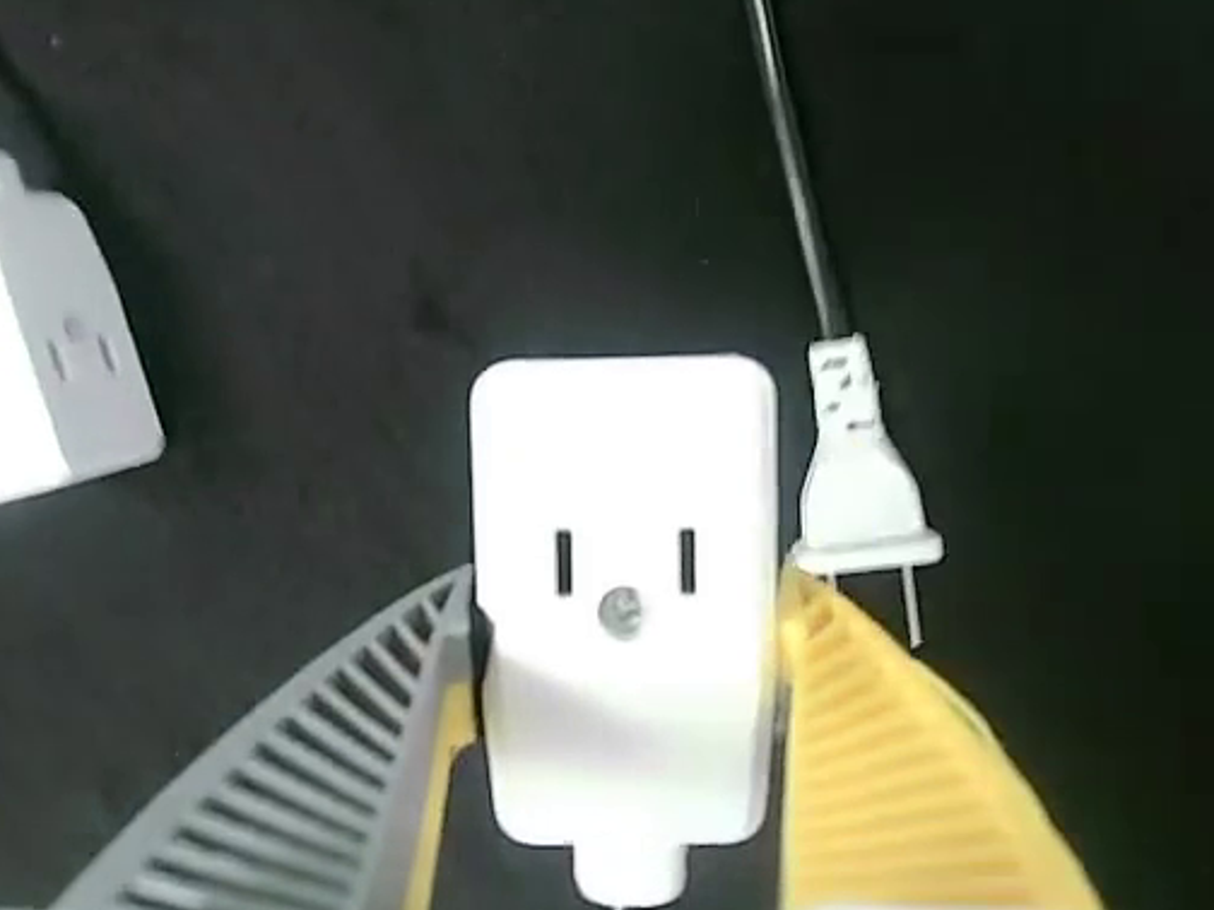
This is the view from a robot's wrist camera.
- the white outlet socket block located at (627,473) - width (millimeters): 30
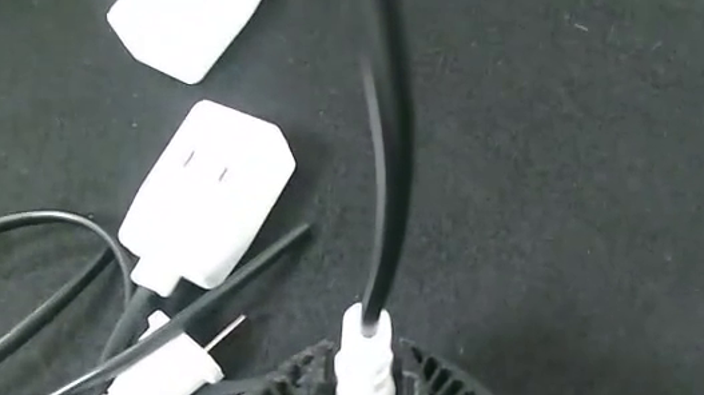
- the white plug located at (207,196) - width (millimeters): 34
